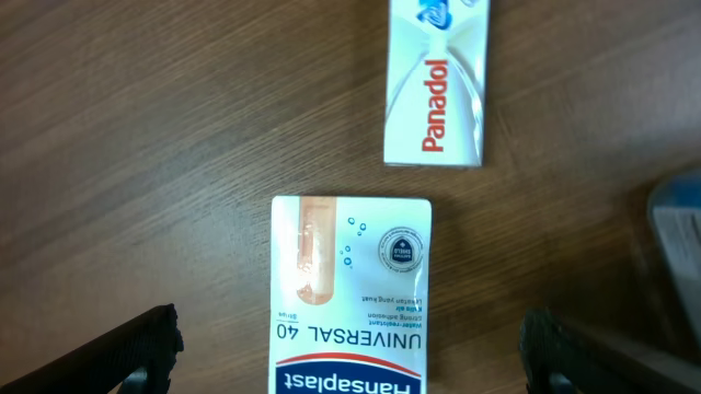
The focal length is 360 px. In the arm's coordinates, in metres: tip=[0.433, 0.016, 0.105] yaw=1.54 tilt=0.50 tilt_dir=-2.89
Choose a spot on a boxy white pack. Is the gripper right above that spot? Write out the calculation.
Boxy white pack: pixel (348, 241)
Going straight down, the gripper lands at: (373, 270)
Offset right in the picture ≈ -0.011 m
Offset up in the picture ≈ 0.014 m
Picture right, in the arm's axes = (cos(yaw), sin(yaw)) = (cos(1.54), sin(1.54)) = (0.031, 1.000)
Picture up, in the arm's axes = (-sin(yaw), cos(yaw)) = (-1.000, 0.031)
Move = offset right × picture right + offset up × picture up = -0.011 × (0.031, 1.000) + 0.014 × (-1.000, 0.031) = (-0.014, -0.011) m
New position = tip + move = (0.433, 0.016) + (-0.014, -0.011) = (0.419, 0.005) m
Length of the move = √((-0.014)² + (-0.011)²) = 0.018 m
Lined up (within 0.02 m)? 0.018 < 0.02, so yes
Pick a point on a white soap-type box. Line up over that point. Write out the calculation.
White soap-type box: pixel (439, 27)
Going straight down, the gripper lands at: (373, 270)
Offset right in the picture ≈ 0.032 m
Offset up in the picture ≈ 0.123 m
Picture right, in the arm's axes = (cos(yaw), sin(yaw)) = (cos(1.54), sin(1.54)) = (0.031, 1.000)
Picture up, in the arm's axes = (-sin(yaw), cos(yaw)) = (-1.000, 0.031)
Move = offset right × picture right + offset up × picture up = 0.032 × (0.031, 1.000) + 0.123 × (-1.000, 0.031) = (-0.122, 0.036) m
New position = tip + move = (0.433, 0.016) + (-0.122, 0.036) = (0.311, 0.052) m
Length of the move = √((-0.122)² + 0.036²) = 0.127 m
Lined up to begin with (within 0.02 m)? 0.127 ≥ 0.02, so no
